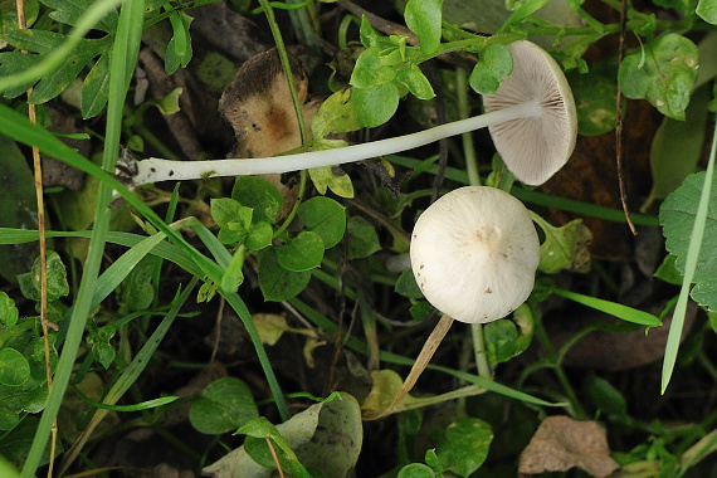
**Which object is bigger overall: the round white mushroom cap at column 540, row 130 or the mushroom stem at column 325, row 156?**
The mushroom stem

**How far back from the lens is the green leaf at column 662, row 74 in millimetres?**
256 mm

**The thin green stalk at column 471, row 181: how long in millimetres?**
78 mm

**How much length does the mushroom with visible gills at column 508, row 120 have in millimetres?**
108 mm

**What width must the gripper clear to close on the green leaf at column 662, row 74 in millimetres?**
16 mm

